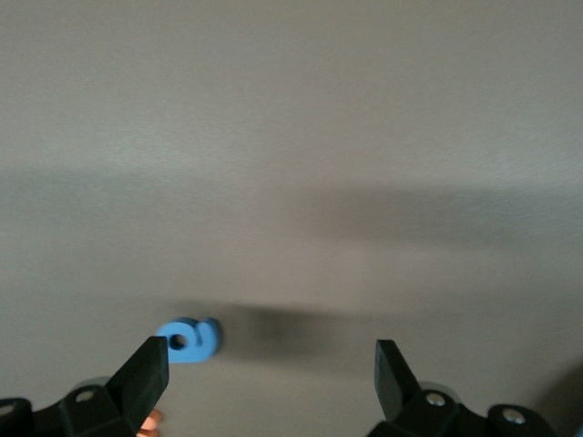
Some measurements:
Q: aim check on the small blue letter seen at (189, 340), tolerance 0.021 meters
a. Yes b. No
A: b. No
